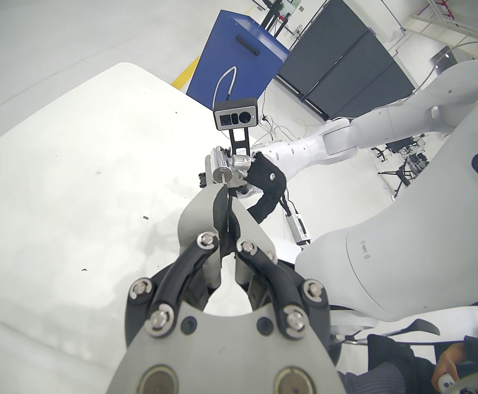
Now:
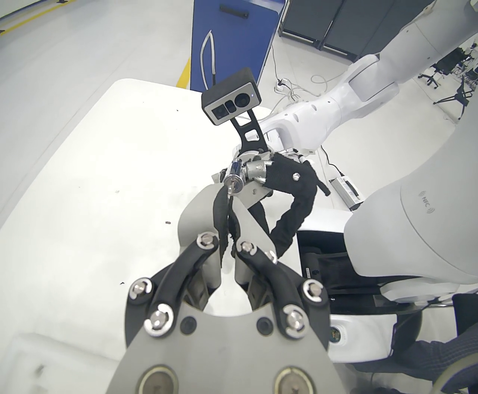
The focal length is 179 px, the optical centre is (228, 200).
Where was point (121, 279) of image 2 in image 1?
[84, 266]
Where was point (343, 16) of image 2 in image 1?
[328, 81]
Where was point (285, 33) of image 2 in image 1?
[278, 77]
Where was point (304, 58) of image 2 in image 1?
[288, 104]
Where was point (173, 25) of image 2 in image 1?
[183, 29]
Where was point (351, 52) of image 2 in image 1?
[325, 113]
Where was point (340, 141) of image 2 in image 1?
[300, 183]
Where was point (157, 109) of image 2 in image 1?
[157, 105]
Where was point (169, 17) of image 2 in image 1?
[181, 20]
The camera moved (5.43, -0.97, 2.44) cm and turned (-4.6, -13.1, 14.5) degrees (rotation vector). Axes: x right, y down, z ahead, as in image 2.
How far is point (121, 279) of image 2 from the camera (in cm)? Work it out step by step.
Match in image 1: (84, 266)
Lens distortion: too large to triangulate
Depth by eye ≈ 30.0 cm
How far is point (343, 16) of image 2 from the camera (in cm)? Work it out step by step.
Match in image 1: (328, 81)
Lens distortion: too large to triangulate
Depth by eye ≈ 268.0 cm
